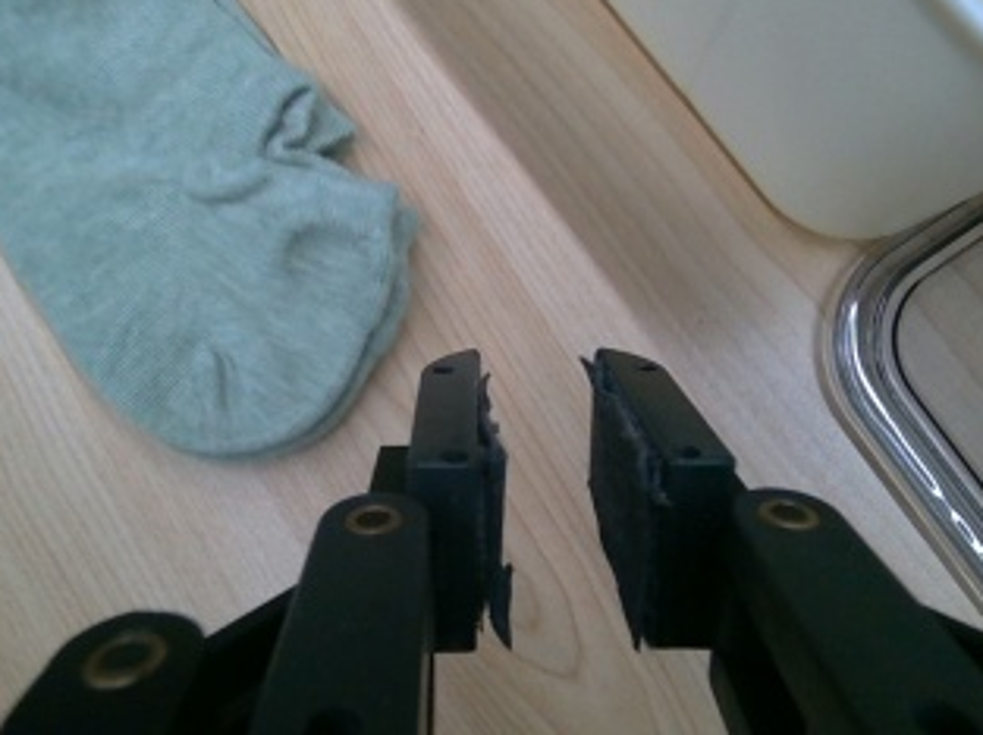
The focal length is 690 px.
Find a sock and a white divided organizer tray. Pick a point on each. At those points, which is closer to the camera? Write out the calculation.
Sock: pixel (205, 249), depth ≈ 16.6 cm
White divided organizer tray: pixel (884, 95), depth ≈ 11.3 cm
Compare the depths: 11.3 < 16.6
Answer: white divided organizer tray
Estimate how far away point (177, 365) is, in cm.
16.2
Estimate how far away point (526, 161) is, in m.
0.17
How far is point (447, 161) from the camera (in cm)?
16.9
